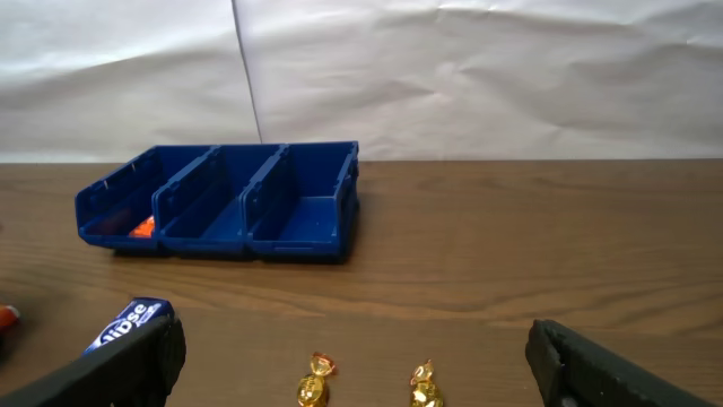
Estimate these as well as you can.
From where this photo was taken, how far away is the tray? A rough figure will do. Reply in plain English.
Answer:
As far as I can tell, the tray is 49 cm from the camera.
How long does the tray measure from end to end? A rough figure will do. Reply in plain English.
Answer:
Measured along its longest side, the tray is about 31 cm.
